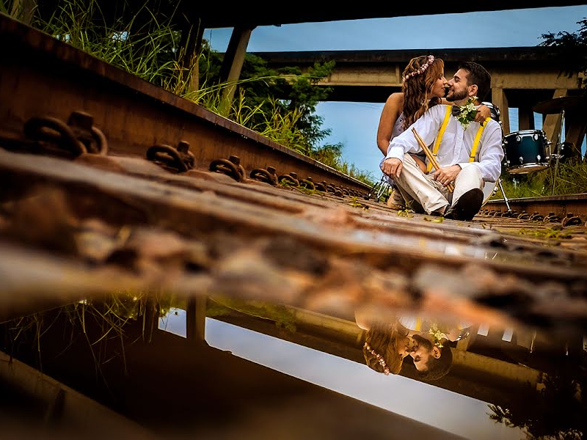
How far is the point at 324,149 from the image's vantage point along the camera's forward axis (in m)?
7.70

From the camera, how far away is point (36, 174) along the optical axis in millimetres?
567

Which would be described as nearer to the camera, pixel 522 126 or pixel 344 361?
pixel 344 361

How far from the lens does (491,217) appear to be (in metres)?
4.08

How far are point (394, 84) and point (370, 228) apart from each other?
437 inches

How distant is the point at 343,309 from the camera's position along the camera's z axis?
0.42 metres

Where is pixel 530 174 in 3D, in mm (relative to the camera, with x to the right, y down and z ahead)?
(5724, -1109, 9940)

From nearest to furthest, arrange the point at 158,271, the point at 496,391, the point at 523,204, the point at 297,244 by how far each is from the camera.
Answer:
1. the point at 158,271
2. the point at 297,244
3. the point at 496,391
4. the point at 523,204

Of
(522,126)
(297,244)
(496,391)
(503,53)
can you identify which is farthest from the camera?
(522,126)

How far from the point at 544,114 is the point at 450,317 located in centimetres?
1225

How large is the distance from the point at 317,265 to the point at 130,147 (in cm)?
116

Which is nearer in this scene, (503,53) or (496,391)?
(496,391)

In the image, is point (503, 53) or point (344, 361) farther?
point (503, 53)

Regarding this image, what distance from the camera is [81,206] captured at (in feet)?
1.81

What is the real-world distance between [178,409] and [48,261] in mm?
302

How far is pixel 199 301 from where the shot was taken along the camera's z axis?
0.98 m

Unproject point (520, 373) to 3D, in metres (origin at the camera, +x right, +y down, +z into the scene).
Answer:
(0.41, 0.28, 0.74)

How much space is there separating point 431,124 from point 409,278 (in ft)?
9.63

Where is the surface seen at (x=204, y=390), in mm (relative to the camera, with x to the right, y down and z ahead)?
(-144, 275, 676)

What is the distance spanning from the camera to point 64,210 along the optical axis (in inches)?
20.2

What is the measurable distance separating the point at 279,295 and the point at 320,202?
107cm

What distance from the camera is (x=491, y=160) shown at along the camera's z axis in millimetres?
3080

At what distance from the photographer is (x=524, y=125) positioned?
1207 centimetres
